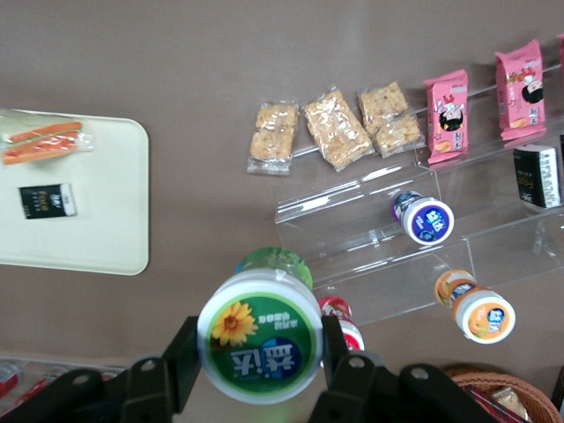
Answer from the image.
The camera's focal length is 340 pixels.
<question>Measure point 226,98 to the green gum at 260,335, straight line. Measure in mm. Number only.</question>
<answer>466</answer>
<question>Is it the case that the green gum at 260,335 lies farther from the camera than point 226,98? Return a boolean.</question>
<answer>False</answer>
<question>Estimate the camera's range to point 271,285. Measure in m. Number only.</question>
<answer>0.139</answer>
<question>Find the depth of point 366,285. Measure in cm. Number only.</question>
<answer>58.7</answer>
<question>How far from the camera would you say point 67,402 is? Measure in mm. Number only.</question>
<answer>89</answer>
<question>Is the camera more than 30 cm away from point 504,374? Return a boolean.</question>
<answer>True</answer>
